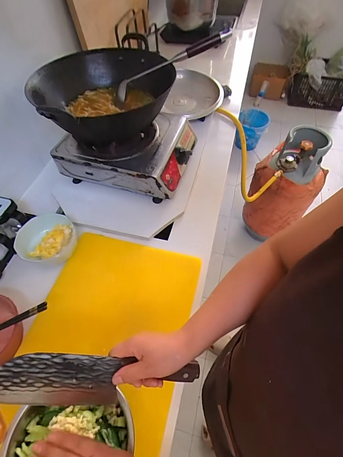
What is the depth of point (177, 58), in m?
0.650
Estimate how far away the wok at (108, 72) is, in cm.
66.0
